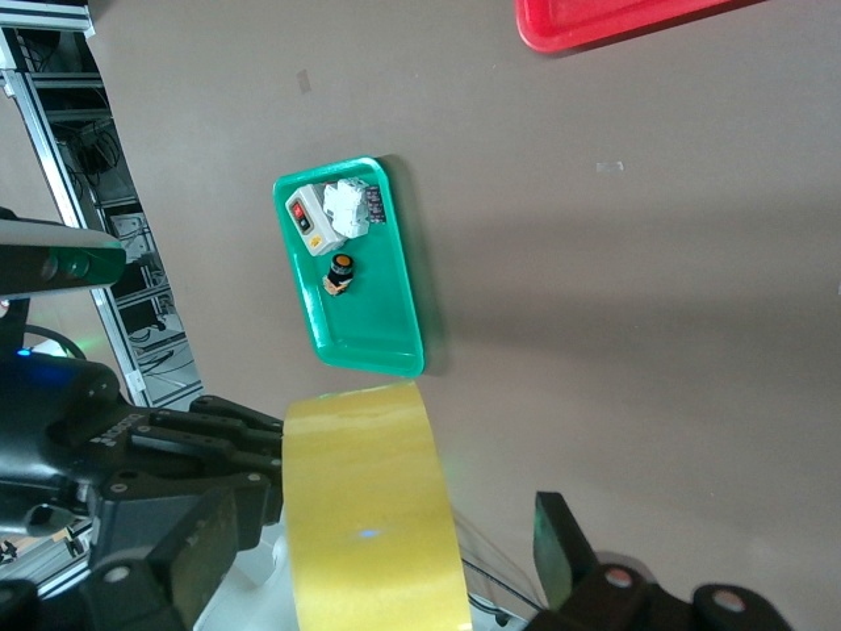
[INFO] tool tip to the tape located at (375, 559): 2.7 cm
